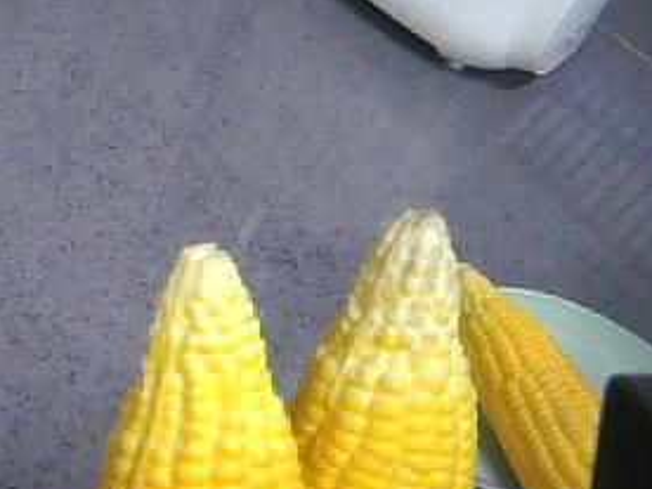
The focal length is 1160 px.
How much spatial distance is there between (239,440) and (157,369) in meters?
0.02

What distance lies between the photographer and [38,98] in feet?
1.95

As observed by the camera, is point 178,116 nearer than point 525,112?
Yes

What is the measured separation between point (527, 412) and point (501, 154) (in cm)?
28.2

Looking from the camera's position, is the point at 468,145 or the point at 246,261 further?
the point at 468,145

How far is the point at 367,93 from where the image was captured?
74.9cm

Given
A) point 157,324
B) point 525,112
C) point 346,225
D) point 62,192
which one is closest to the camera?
point 157,324

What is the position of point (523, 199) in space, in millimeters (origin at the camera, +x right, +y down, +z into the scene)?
(122, -28, 738)

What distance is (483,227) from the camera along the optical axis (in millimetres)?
693

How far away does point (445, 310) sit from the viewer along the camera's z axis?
25.7cm

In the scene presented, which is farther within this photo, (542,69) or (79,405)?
(542,69)

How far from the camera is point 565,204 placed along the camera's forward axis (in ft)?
2.49

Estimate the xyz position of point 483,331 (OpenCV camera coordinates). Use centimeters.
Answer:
(7.0, 3.9, 54.0)

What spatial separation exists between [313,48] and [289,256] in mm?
213

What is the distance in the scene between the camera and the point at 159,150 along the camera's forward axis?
608 millimetres

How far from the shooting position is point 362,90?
74.6cm

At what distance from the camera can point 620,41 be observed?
0.99 meters

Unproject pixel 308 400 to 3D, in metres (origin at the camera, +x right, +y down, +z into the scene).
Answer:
(-0.004, 0.035, 0.265)

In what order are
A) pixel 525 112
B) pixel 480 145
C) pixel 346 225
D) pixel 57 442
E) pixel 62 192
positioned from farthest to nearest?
pixel 525 112 → pixel 480 145 → pixel 346 225 → pixel 62 192 → pixel 57 442

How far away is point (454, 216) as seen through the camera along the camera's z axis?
688 millimetres

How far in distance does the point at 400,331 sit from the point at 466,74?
59.5 cm

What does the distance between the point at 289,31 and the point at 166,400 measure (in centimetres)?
56.3

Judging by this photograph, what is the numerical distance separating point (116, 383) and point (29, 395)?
39 mm
